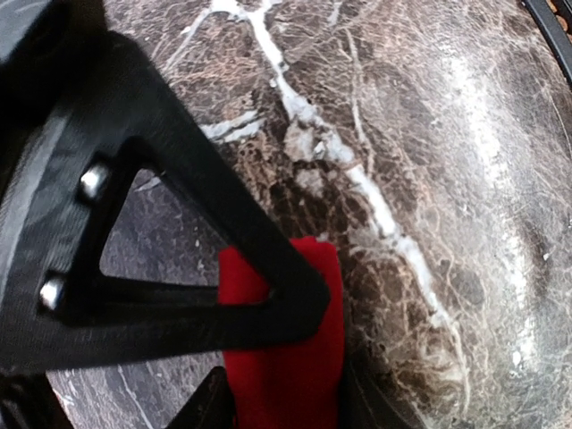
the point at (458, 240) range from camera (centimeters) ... 8.1
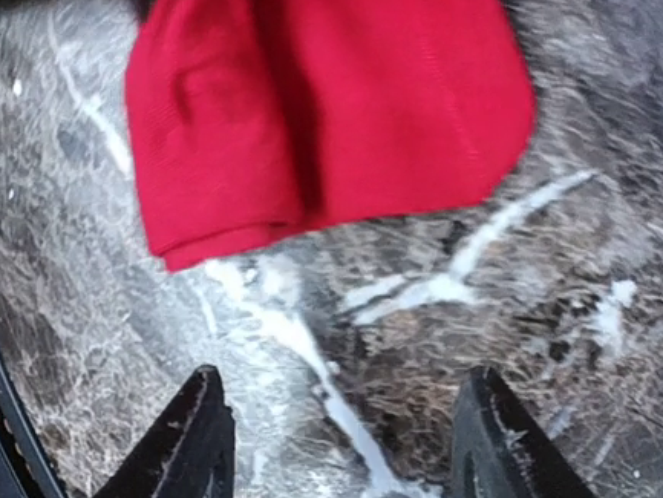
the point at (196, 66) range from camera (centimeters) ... 9.9
